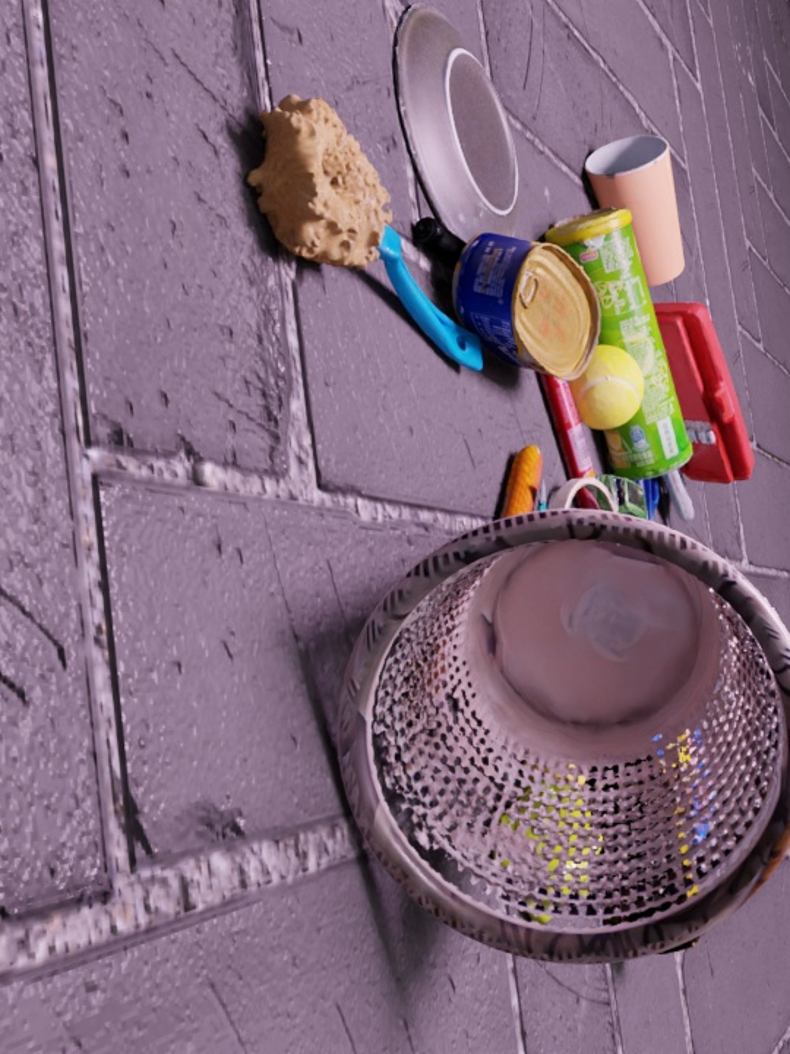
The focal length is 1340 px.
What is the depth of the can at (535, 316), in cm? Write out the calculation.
Edge pixels: (528, 240), (528, 369)
Physical span parallel to the image plane: about 8.7 cm
Span in pixels = 369 - 240 = 129 px
Distance = focal length * physical span / span in pixels = 1340 * 8.7 / 129 = 90.4 cm
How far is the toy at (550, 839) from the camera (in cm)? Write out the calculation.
Edge pixels: (537, 781), (573, 912)
Physical span parallel to the image plane: about 8.3 cm
Span in pixels = sqrt((573 - 537)^2 + (912 - 781)^2) = 136 px
Distance = focal length * physical span / span in pixels = 1340 * 8.3 / 136 = 81.8 cm
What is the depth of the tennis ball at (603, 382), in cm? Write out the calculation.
Edge pixels: (605, 344), (605, 431)
Physical span parallel to the image plane: about 6.8 cm
Span in pixels = 431 - 344 = 87 px
Distance = focal length * physical span / span in pixels = 1340 * 6.8 / 87 = 104.7 cm
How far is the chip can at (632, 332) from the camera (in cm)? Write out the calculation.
Edge pixels: (582, 214), (661, 476)
Physical span parallel to the image plane: about 22.5 cm
Span in pixels = sqrt((661 - 582)^2 + (476 - 214)^2) = 274 px
Distance = focal length * physical span / span in pixels = 1340 * 22.5 / 274 = 110.0 cm
